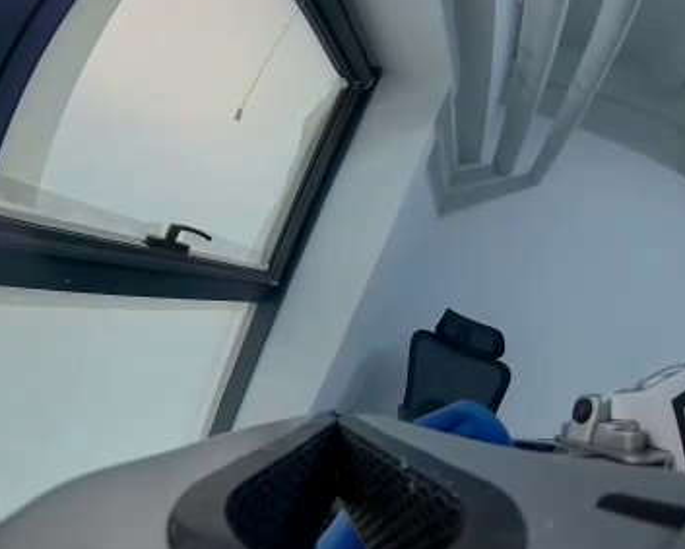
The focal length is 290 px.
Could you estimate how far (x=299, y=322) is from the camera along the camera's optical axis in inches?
37.72

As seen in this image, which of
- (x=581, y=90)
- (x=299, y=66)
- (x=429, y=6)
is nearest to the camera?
(x=429, y=6)

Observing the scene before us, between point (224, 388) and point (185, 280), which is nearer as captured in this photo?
point (185, 280)

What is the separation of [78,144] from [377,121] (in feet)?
2.854

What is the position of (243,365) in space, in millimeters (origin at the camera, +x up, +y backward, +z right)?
(-331, -1004, -355)

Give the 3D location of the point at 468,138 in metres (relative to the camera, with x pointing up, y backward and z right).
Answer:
(0.797, -1.567, 0.747)

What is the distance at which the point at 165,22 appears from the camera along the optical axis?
390 mm

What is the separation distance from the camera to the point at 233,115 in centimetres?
63.4

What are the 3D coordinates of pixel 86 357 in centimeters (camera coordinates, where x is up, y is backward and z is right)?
(-19.1, -51.6, -56.9)

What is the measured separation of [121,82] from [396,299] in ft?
5.908

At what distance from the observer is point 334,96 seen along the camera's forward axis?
91.7 centimetres

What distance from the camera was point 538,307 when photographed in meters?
1.666

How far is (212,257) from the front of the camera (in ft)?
2.455

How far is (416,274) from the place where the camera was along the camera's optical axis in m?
1.921

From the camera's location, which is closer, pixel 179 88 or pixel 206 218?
pixel 179 88

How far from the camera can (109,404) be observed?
1.996ft

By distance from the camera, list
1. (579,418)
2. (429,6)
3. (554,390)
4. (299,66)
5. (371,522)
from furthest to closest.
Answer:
1. (554,390)
2. (299,66)
3. (429,6)
4. (579,418)
5. (371,522)

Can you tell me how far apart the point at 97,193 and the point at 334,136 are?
0.727 metres

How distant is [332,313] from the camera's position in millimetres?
917

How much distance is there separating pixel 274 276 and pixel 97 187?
58.7cm

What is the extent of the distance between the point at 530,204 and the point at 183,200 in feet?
6.494

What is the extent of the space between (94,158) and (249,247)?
52.1cm

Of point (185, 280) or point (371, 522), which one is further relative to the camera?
point (185, 280)
